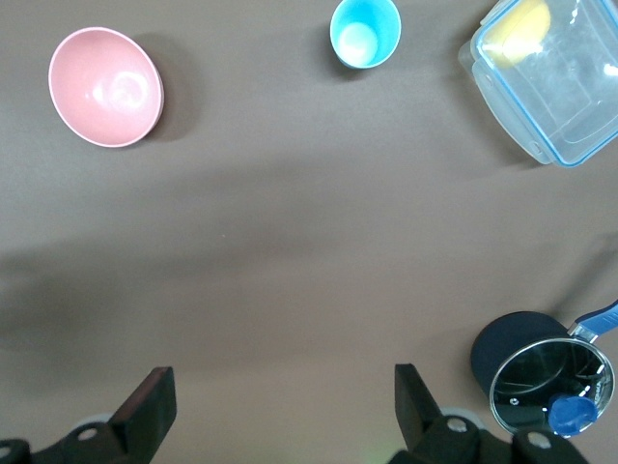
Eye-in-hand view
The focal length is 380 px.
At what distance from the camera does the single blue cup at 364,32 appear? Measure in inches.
18.4 in
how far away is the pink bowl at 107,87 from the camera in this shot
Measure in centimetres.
47.9 cm
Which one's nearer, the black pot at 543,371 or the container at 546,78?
the container
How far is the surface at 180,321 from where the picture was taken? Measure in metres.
0.590 m
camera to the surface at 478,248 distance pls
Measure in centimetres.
54.9 cm
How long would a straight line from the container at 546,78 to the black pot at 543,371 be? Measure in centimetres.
38.9 cm
